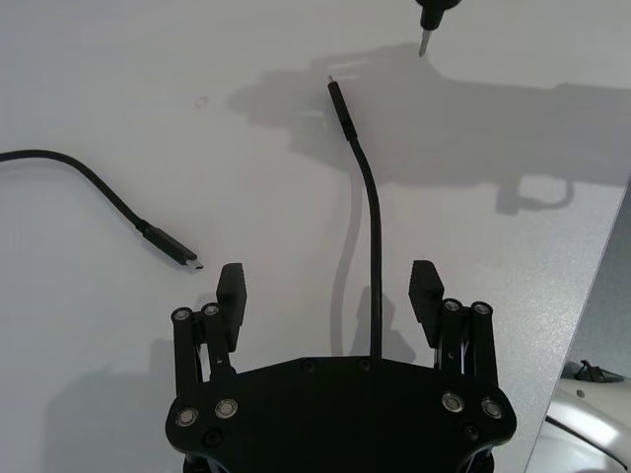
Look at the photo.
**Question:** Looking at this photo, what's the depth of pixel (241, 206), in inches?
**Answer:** 8.5 inches.

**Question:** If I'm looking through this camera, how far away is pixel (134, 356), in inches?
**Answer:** 7.2 inches.

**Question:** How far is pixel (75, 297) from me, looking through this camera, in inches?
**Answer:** 7.6 inches.

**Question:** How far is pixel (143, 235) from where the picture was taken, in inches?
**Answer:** 7.8 inches.

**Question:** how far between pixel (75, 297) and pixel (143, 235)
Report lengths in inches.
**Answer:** 1.8 inches.

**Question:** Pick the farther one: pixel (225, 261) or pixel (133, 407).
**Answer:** Pixel (225, 261).

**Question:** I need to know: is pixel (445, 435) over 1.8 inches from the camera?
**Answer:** Yes.

